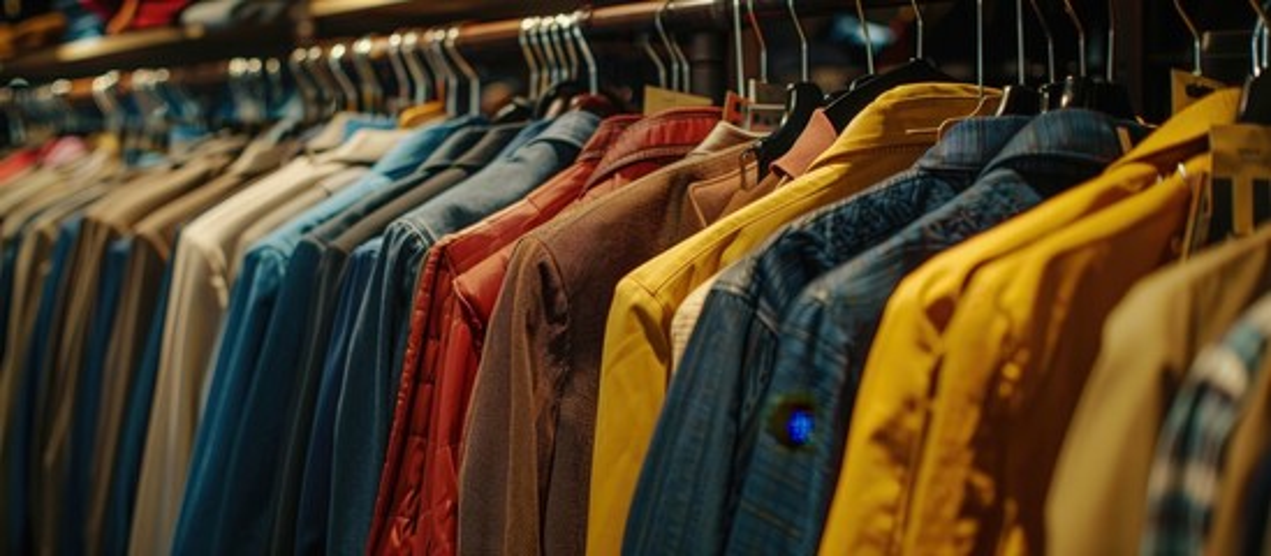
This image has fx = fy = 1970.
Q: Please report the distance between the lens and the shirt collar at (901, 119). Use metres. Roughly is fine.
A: 1.72 m.
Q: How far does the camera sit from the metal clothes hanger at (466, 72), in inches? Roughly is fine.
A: 98 in.
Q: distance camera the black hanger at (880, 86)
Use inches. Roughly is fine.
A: 72 in.
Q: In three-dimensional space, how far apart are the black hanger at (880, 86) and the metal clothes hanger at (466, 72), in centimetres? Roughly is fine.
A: 80 cm.
